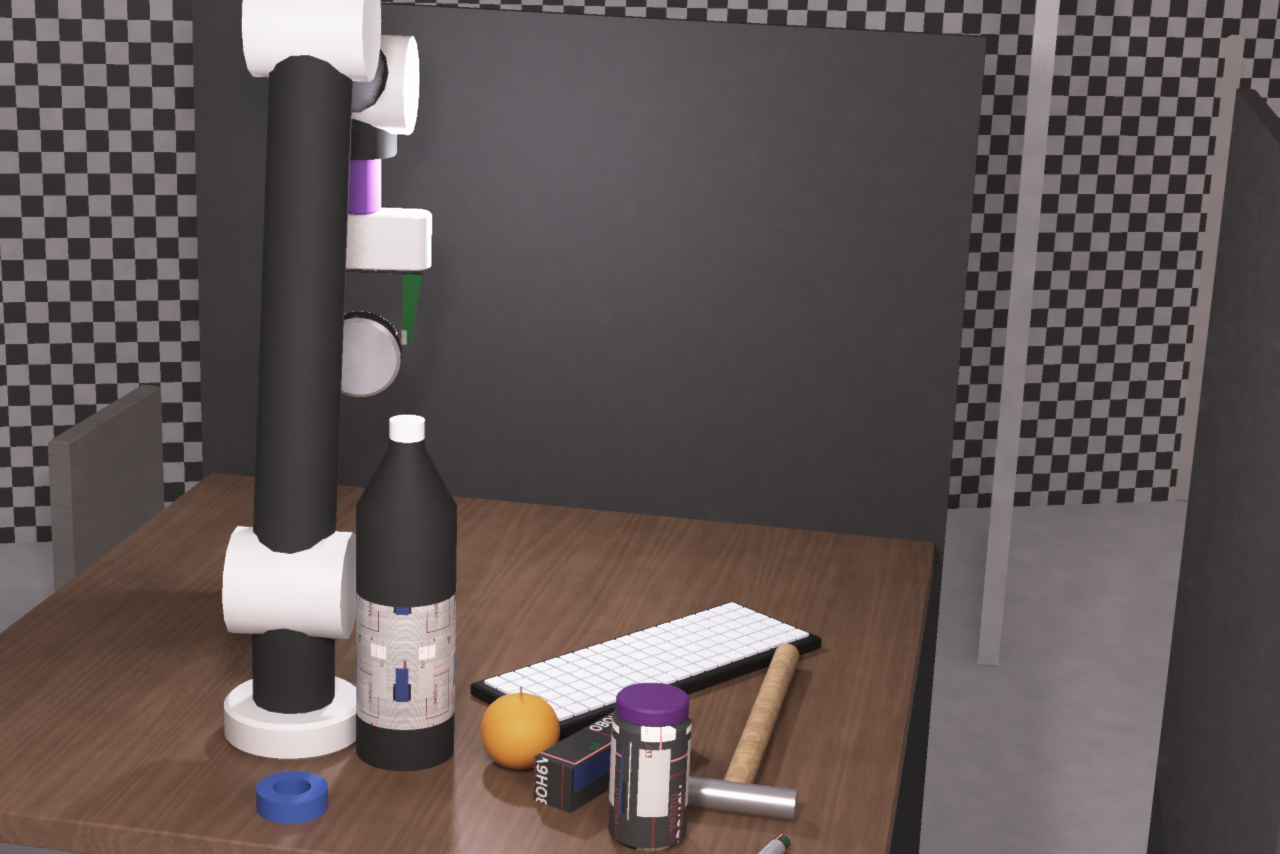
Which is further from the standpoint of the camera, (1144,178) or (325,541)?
(1144,178)

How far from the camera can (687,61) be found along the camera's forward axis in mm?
2374

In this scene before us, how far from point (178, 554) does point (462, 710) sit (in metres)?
0.532

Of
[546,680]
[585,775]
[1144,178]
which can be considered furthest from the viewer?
[1144,178]

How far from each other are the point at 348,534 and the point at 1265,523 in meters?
0.793

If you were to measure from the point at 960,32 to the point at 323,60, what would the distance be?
2651 mm

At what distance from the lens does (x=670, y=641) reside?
2.099 meters

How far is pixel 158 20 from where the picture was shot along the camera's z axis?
3.881 metres

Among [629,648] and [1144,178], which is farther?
[1144,178]

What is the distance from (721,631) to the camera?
2.130 meters

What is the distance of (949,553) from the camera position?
4249 mm

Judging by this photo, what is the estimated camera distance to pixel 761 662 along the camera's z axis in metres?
2.077

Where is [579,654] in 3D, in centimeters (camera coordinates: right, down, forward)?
(-6.0, 22.6, 205.7)

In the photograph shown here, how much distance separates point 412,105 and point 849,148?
0.556m

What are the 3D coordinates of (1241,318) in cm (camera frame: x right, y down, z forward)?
(59.4, -10.7, 204.3)

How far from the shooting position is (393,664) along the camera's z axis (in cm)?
180.2

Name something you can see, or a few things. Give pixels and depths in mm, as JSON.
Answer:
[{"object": "bottle", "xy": [405, 608], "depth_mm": 1787}, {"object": "hammer", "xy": [751, 754], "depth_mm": 1834}]

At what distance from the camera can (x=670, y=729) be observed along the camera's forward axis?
1.675 metres
